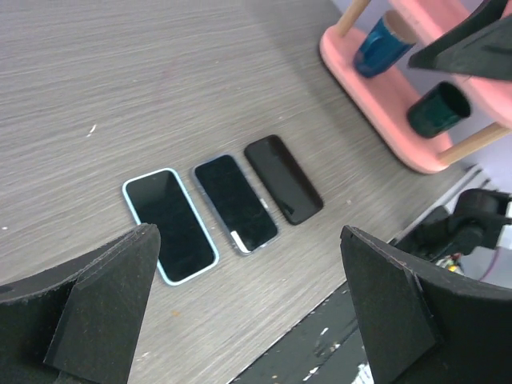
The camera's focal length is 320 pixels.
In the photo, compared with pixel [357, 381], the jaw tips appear higher.
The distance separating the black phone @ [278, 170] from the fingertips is 36.8 centimeters.
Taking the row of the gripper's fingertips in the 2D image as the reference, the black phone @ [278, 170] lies above it.
